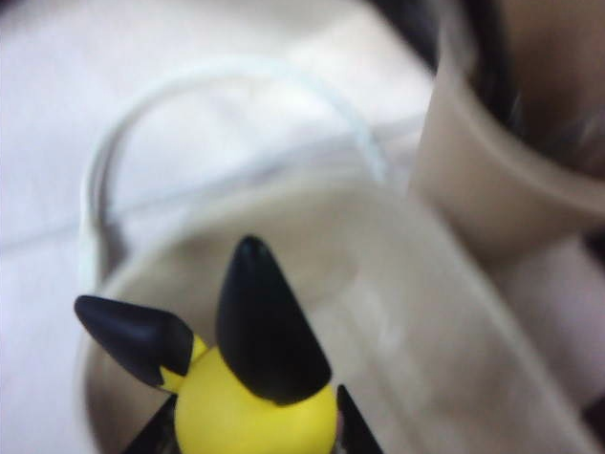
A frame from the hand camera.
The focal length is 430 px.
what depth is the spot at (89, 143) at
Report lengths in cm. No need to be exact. 20 cm
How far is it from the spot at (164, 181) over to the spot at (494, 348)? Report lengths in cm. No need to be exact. 14 cm
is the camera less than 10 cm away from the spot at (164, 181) No
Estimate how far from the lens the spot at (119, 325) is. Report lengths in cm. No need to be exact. 9 cm
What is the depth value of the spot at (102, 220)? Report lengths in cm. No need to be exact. 19 cm
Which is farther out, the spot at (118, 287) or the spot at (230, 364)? The spot at (118, 287)
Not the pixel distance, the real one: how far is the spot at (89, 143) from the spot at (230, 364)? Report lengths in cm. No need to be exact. 16 cm
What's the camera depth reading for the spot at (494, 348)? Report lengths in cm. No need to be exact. 12 cm
